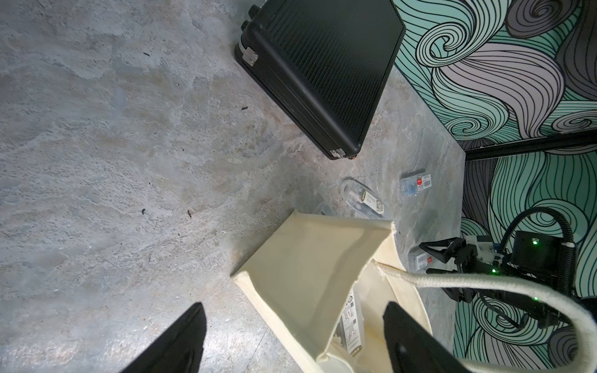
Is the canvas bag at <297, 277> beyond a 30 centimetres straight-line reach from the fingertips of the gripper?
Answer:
no
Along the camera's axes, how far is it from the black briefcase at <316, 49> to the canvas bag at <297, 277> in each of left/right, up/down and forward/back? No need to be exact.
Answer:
3 centimetres to the left; 25 centimetres down; 7 centimetres back
